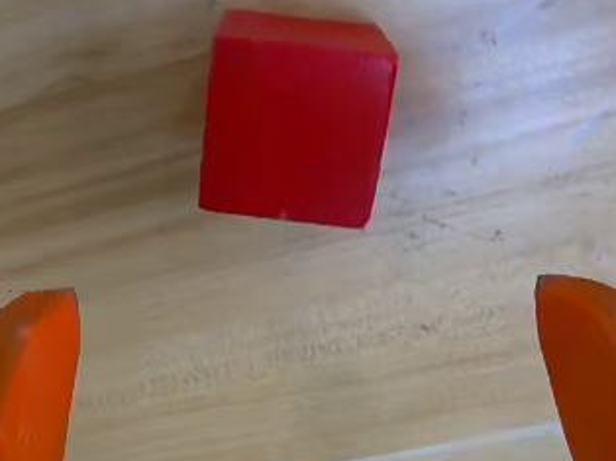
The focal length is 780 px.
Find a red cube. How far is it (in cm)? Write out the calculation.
Pixel: (299, 99)
Edges: (208, 109), (385, 128)
Size in the image = √((385 - 208)² + (128 - 109)²) = 178 px
Physical size ≈ 3.9 cm
Depth = focal length × physical size / size in the image = 780 × 3.9 / 178 = 17.1 cm
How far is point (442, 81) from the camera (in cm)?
20.3
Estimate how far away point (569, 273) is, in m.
0.224
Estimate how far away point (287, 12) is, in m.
0.197
